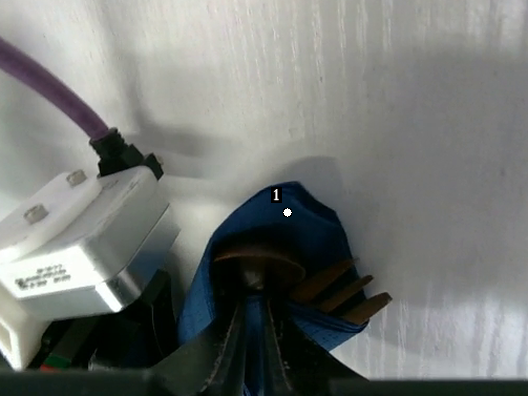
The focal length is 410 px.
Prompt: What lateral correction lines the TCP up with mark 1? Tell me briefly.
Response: 10 mm right, more or less.

